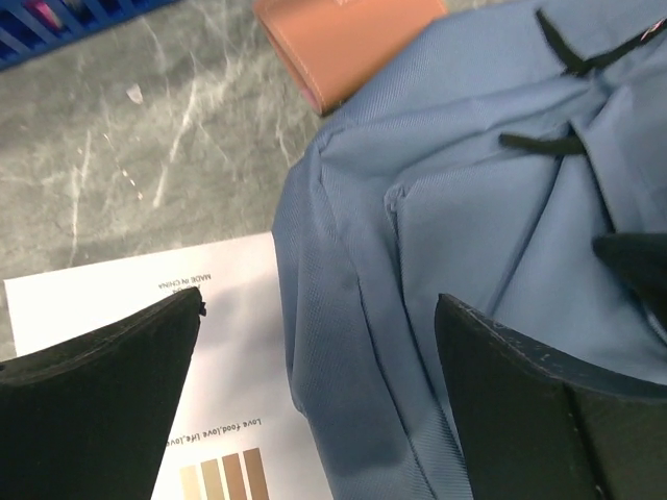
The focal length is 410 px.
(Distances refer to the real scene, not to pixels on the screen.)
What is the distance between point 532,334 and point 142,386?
0.167m

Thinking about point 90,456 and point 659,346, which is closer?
point 90,456

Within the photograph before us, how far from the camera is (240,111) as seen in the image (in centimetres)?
25.1

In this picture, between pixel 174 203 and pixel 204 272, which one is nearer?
pixel 204 272

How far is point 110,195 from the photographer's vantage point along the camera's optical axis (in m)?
0.236

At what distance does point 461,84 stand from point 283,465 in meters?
0.211

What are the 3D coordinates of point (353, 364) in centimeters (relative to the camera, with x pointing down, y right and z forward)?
(4.1, 0.8, 15.2)

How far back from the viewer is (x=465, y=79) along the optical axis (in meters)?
0.212

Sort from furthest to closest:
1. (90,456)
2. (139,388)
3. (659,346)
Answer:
(659,346)
(139,388)
(90,456)

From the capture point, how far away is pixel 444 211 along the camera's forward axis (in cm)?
18.1

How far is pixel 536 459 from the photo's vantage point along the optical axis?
7.3 cm

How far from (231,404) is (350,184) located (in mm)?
119

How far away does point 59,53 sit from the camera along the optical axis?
0.775 ft

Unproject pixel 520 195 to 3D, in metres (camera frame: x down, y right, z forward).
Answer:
(-0.029, 0.095, 0.205)

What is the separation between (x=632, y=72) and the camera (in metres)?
0.237

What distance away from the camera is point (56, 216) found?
230 millimetres

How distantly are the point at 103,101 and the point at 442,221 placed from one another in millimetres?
207

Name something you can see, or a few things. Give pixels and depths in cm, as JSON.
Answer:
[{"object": "white book", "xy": [126, 302], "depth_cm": 19.2}, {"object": "bag", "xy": [469, 208], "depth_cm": 18.8}]
